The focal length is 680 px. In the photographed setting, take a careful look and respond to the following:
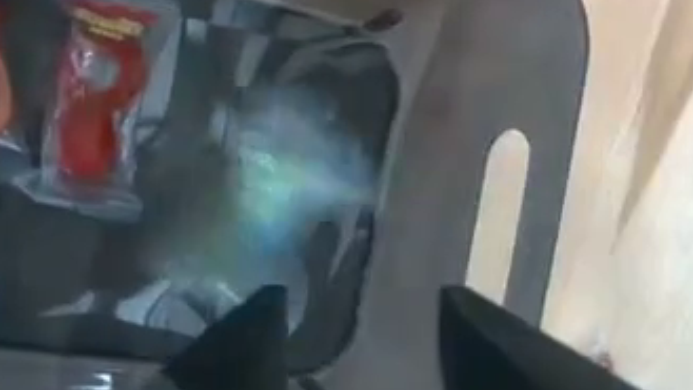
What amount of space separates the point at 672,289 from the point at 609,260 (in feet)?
0.125

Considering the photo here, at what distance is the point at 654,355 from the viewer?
0.979ft

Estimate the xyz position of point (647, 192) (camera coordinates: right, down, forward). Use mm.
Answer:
(125, -1, 291)

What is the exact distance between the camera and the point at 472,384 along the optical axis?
0.089 metres

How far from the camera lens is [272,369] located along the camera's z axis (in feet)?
0.265

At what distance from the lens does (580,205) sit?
10.95 inches

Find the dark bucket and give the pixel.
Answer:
[517, 68]

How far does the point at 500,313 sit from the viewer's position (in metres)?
0.094

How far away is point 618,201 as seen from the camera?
0.285 m

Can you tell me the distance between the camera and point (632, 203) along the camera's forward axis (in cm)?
28.8

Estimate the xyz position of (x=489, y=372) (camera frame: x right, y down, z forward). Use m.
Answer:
(0.017, 0.021, 0.083)

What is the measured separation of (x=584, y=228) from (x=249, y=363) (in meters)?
0.230

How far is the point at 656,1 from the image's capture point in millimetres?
285
